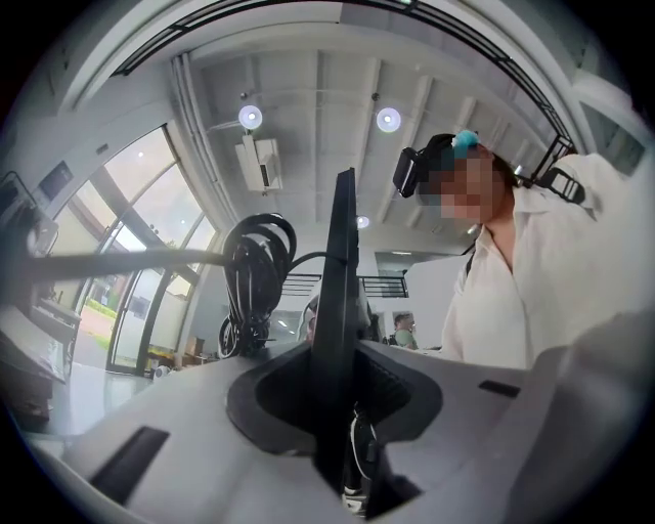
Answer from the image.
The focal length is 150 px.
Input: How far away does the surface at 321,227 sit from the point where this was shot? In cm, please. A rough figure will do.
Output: 646 centimetres
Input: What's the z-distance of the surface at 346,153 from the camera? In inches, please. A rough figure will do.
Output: 163 inches
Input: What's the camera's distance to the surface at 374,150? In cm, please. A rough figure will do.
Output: 405 centimetres
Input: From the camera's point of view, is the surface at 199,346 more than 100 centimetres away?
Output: Yes
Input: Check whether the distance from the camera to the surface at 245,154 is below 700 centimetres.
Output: Yes
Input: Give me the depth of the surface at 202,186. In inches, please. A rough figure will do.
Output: 124 inches
